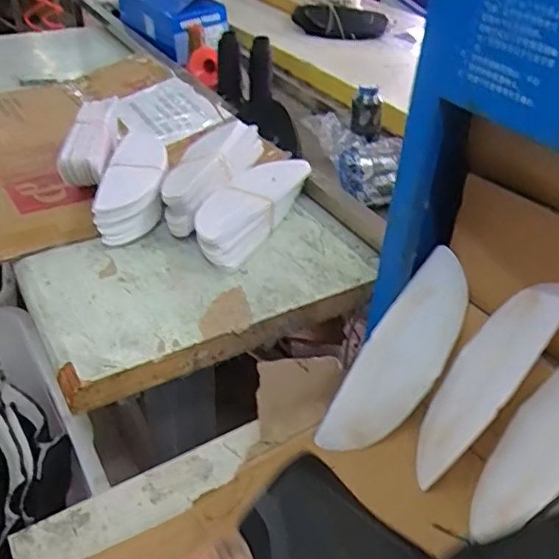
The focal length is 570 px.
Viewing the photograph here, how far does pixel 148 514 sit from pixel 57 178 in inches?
19.94

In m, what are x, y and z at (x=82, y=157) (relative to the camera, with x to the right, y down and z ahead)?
(-0.263, -0.163, 0.767)

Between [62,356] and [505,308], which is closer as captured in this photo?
[505,308]

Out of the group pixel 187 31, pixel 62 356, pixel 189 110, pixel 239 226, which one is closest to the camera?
pixel 62 356

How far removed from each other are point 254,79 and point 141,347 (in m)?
0.664

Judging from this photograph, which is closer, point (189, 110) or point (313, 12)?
point (189, 110)

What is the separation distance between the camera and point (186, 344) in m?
0.594

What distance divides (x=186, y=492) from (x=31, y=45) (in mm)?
1309

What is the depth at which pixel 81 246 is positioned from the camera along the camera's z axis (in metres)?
0.721

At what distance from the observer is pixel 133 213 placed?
729mm

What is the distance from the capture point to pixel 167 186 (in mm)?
727

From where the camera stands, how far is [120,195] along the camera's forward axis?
720 mm

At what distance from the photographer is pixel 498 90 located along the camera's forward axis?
38.4 centimetres

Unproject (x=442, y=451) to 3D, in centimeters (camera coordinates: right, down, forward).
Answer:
(14.8, 15.6, 51.9)

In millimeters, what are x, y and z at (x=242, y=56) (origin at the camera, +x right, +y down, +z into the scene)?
(-68, -411, 1056)

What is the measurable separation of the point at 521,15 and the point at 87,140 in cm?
60.0

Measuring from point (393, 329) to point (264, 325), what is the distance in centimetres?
15.2

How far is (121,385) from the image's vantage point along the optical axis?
571 millimetres

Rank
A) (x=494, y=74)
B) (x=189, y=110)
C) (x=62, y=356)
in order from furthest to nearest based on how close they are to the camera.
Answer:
(x=189, y=110)
(x=62, y=356)
(x=494, y=74)

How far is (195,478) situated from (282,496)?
0.229 meters

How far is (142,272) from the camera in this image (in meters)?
0.680

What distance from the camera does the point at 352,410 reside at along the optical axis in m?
0.554

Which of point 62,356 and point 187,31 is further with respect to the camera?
point 187,31
